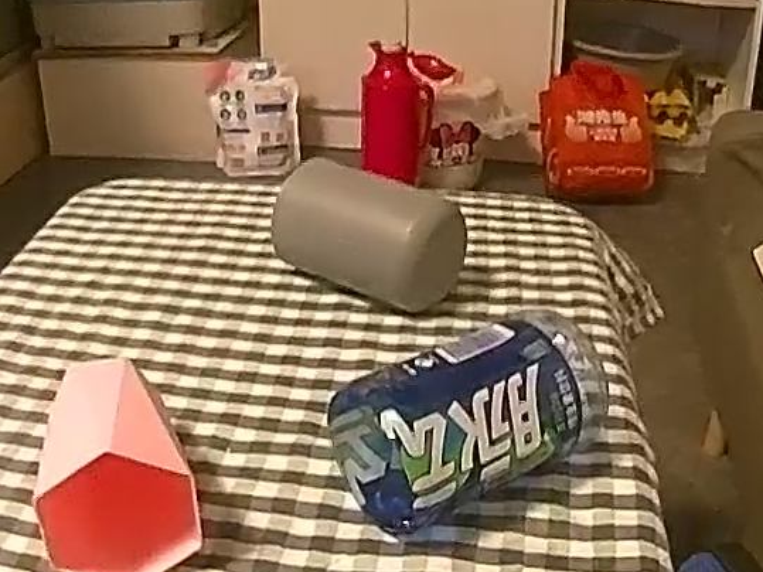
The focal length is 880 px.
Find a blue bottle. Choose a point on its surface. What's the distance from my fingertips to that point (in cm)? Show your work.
Where the fingertips would meet: at (323, 528), depth ≈ 12.9 cm
Blue bottle: at (460, 421), depth ≈ 34.0 cm
Ahead = object depth - fingertip depth = 34.0 - 12.9 = 21.1 cm
Right of the fingertips ≈ 5.6 cm
Down from the fingertips ≈ 1.6 cm
Distance = √(ahead² + right² + down²) = √(21.1² + 5.6² + 1.6²) = 21.9 cm
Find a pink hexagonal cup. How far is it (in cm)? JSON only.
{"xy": [115, 497], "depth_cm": 32.1}
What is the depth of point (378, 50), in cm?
168.7
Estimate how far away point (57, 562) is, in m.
0.325
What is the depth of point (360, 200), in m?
0.516
